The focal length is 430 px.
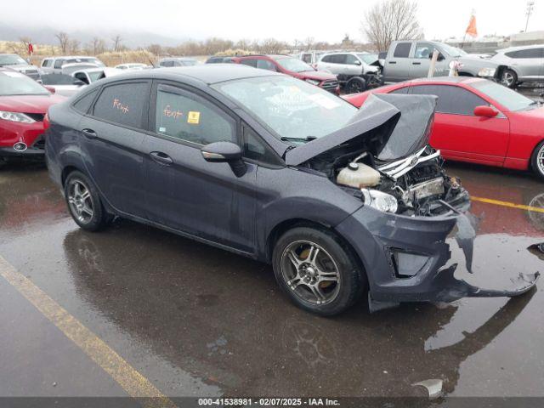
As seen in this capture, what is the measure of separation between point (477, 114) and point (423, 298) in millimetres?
4180

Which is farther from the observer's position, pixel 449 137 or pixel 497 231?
pixel 449 137

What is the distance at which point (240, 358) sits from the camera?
9.26 feet

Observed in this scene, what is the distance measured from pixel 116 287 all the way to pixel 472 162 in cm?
544

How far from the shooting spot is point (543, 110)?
6.21 m

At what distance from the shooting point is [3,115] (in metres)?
7.06

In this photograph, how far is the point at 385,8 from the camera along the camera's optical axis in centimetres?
3350

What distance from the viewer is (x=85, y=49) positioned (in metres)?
51.0

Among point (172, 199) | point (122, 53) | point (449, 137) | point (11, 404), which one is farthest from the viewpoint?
point (122, 53)

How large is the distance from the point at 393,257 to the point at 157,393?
1687 millimetres

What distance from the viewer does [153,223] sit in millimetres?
4043

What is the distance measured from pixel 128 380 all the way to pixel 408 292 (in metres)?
1.85

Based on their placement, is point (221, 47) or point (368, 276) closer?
point (368, 276)

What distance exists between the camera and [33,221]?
5.22 m

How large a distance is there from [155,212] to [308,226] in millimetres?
1580

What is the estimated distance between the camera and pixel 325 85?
1471 centimetres

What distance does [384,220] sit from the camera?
2.76 meters

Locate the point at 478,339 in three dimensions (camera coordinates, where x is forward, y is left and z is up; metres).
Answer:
(2.90, -1.39, -0.91)

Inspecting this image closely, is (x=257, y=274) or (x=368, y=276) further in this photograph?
(x=257, y=274)

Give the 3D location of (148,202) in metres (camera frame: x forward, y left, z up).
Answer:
(3.95, 1.13, 0.01)

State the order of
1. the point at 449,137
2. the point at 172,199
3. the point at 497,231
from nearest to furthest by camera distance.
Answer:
the point at 172,199, the point at 497,231, the point at 449,137

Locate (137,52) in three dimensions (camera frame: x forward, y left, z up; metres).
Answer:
(46.28, 14.42, 16.24)

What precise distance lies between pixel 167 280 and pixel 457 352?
2.35 meters
